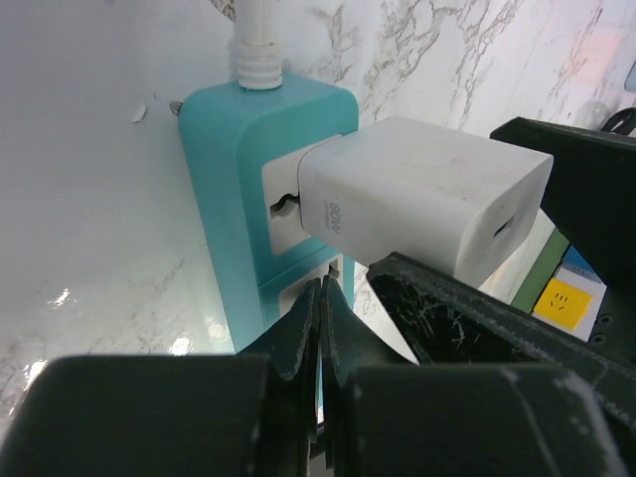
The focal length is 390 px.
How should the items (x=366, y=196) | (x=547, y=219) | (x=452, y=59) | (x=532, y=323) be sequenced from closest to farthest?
(x=532, y=323) → (x=366, y=196) → (x=452, y=59) → (x=547, y=219)

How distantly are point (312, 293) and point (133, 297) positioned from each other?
6.3 cm

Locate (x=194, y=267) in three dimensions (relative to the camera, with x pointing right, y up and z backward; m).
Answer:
(-0.049, -0.010, -0.146)

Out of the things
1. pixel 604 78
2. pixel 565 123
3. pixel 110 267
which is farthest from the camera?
pixel 604 78

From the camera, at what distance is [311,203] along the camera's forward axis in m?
0.121

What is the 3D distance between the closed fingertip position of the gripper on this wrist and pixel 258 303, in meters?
0.026

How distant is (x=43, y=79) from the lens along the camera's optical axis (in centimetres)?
9.1

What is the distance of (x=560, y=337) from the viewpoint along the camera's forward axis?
0.076m

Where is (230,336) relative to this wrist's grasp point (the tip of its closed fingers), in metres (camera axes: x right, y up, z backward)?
(-0.041, -0.025, -0.027)

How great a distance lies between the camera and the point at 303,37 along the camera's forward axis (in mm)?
138

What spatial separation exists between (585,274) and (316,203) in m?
0.643

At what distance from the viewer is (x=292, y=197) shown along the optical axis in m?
0.127

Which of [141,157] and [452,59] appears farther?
[452,59]

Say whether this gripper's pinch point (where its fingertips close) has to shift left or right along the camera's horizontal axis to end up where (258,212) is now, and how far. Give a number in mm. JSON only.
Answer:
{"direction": "left", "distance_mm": 18}

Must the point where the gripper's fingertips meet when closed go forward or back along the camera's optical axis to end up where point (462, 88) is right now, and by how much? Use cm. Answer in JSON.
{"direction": "forward", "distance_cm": 8.1}

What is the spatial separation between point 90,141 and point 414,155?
0.293 ft

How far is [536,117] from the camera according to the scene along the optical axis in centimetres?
34.2

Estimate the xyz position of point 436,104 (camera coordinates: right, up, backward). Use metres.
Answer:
(0.064, 0.076, -0.218)

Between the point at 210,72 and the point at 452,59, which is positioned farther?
the point at 452,59

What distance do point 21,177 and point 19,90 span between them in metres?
0.021

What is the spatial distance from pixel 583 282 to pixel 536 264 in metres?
0.079

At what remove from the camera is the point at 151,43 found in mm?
104

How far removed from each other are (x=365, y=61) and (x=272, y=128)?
8.0 cm

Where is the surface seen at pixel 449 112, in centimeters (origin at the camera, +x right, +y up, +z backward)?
(7.5, 7.6, -23.2)

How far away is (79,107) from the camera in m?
0.099

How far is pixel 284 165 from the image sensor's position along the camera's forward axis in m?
0.115

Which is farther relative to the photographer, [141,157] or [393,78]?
[393,78]
